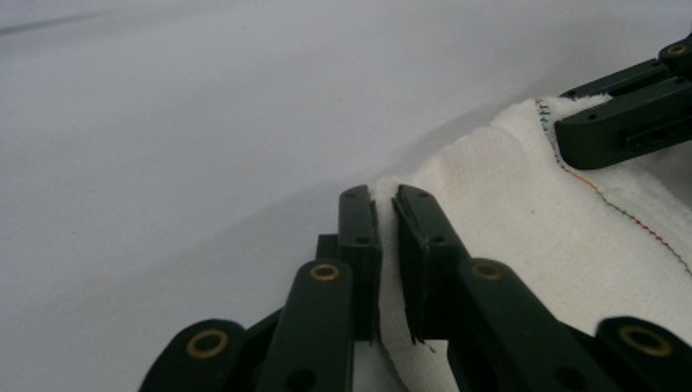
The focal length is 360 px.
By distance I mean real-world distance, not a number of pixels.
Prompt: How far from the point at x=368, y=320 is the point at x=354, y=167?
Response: 6.5 cm

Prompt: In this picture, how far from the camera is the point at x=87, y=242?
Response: 10.0 cm

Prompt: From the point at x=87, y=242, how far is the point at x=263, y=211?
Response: 5.0 cm

